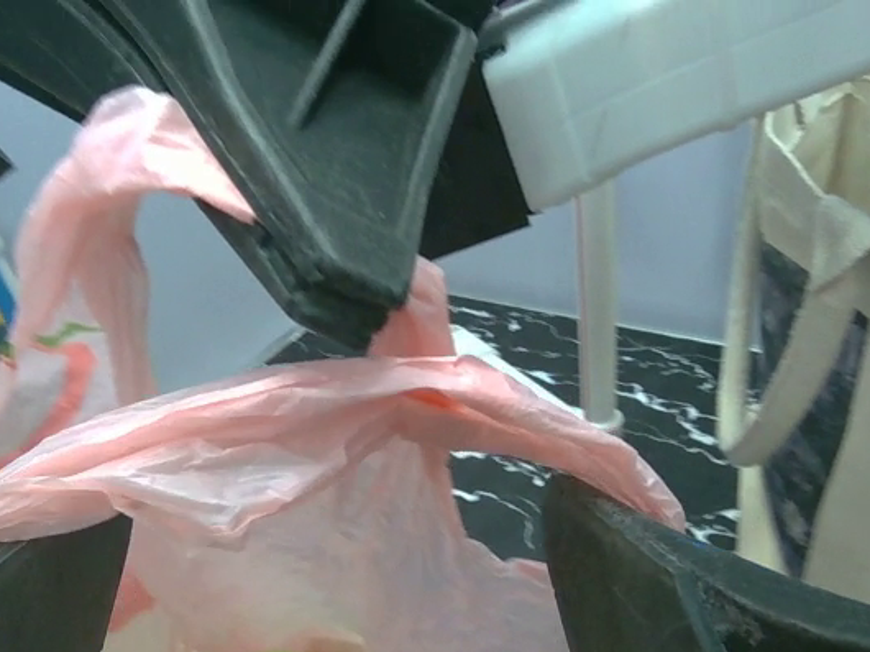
Question: Distance of the bag at (x=273, y=468) from the gripper fingertips? A rough figure will do.
Answer: approx. 0.04 metres

